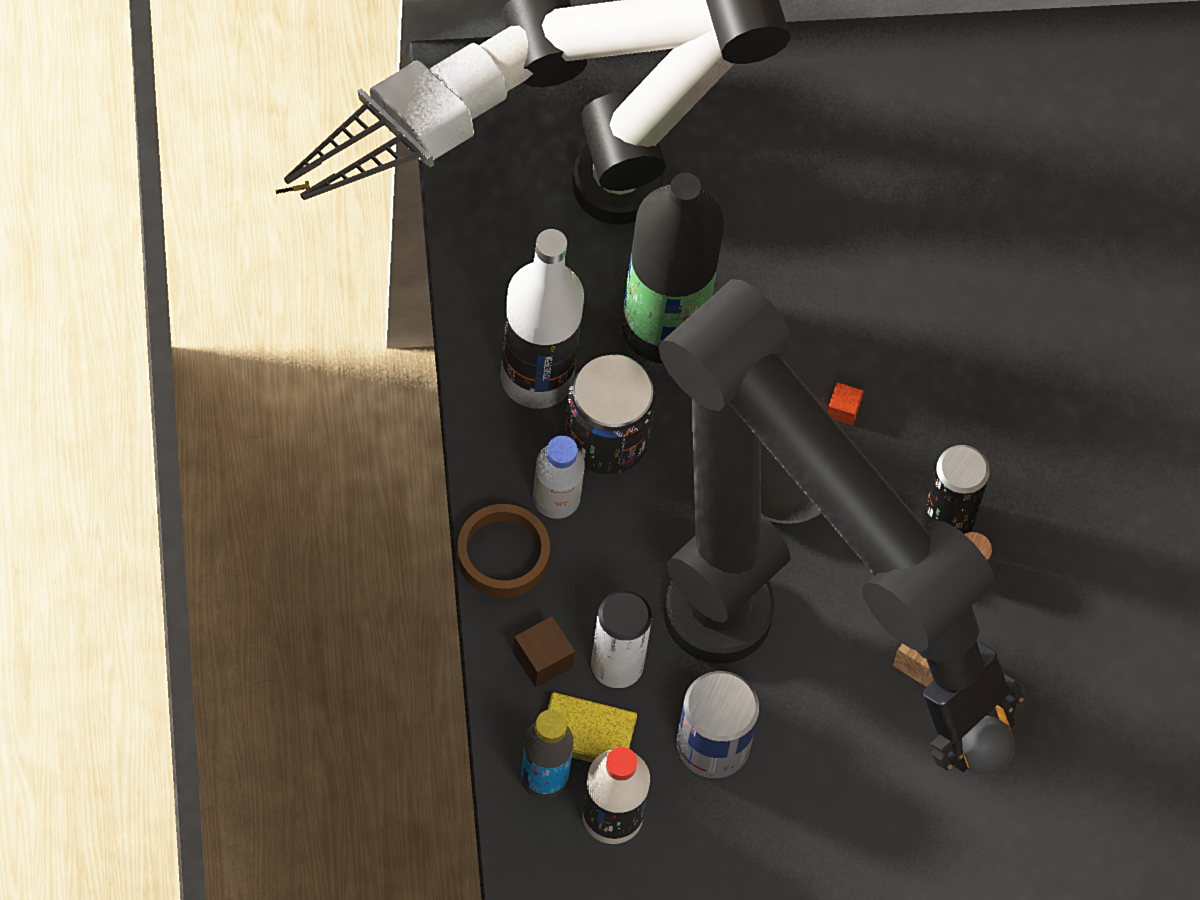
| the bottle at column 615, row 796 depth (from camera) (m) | 4.92 |
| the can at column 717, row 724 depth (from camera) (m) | 4.96 |
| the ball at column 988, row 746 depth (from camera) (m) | 4.80 |
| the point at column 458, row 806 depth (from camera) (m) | 5.82 |
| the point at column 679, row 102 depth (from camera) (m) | 5.13 |
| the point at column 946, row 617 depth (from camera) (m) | 4.64 |
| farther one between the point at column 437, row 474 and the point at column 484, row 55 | point at column 437, row 474 |
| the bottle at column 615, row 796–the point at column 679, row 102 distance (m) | 0.72 |
